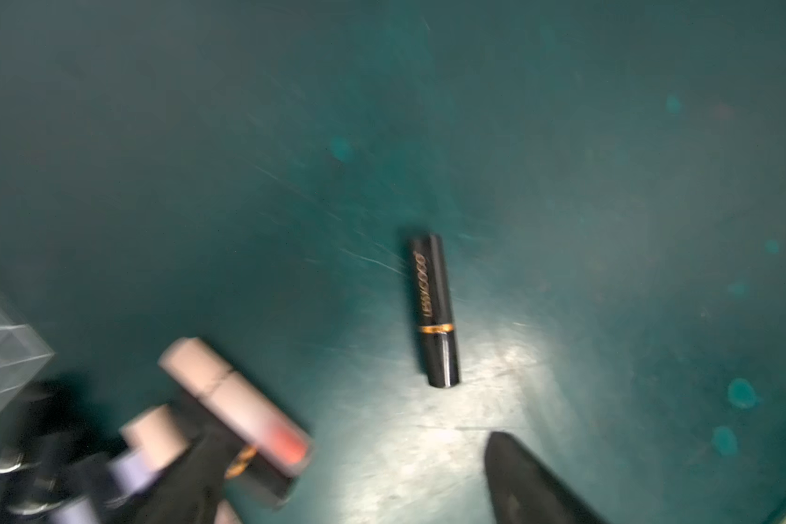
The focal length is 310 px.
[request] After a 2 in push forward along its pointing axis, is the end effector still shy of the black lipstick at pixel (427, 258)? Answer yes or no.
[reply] Yes.
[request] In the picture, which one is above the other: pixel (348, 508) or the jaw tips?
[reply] The jaw tips.
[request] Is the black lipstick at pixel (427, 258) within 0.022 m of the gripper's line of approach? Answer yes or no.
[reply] No.
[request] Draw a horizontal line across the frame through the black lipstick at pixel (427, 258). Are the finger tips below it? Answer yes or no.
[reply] Yes.
